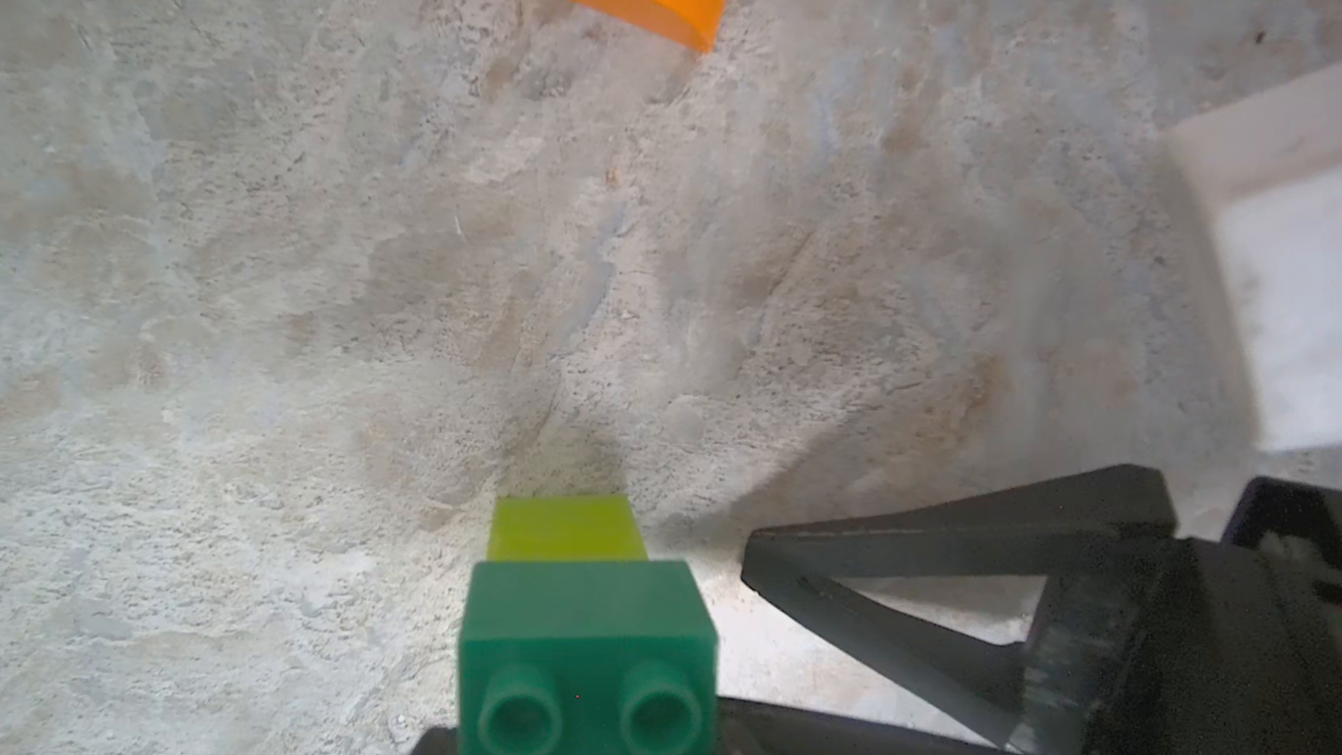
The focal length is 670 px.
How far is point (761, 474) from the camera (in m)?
0.156
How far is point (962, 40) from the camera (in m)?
0.135
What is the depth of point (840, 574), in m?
0.148
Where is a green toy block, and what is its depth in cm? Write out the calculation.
Location: (586, 648)
Opposite edges: (458, 749), (713, 749)
Size in the image = 713 - 458 = 255 px
Actual size ~ 3.0 cm
Distance = focal length * actual size / size in the image = 670 * 3.0 / 255 = 7.9 cm
